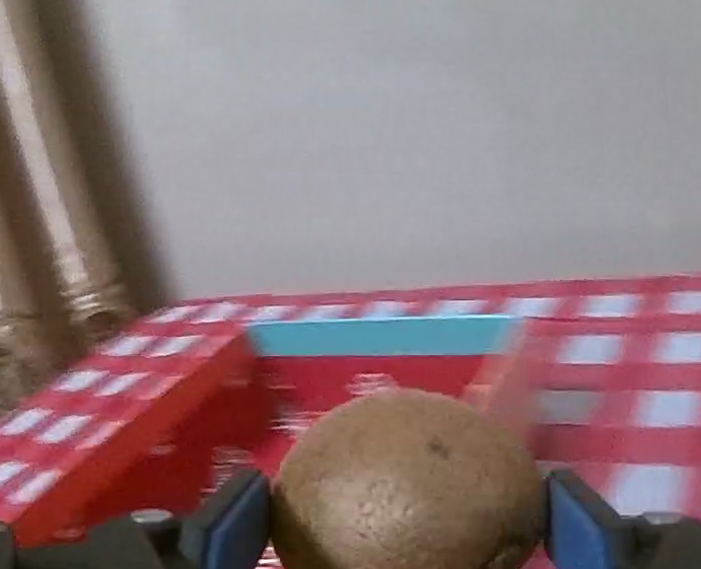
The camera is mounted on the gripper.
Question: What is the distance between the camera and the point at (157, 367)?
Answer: The point at (157, 367) is at a depth of 56.6 cm.

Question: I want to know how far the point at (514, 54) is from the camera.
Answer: From the lens, the point at (514, 54) is about 52.4 cm away.

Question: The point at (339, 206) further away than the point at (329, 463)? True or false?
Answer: True

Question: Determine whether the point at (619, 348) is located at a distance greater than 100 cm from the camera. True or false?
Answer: False

